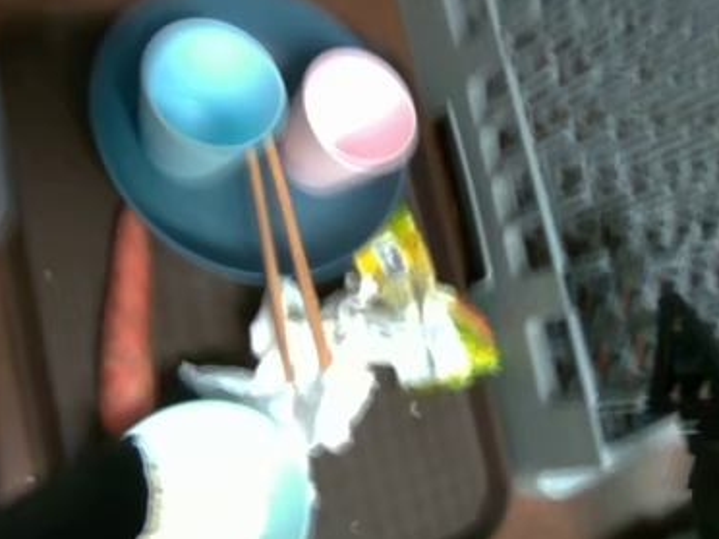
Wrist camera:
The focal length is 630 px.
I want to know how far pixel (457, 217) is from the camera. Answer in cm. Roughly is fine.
51 centimeters
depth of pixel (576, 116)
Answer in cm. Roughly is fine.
56 centimeters
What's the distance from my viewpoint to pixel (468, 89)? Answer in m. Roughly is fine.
0.47 meters
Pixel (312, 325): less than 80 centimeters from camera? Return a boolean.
true
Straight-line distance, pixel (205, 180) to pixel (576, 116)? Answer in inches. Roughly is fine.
13 inches
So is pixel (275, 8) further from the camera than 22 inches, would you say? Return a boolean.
false
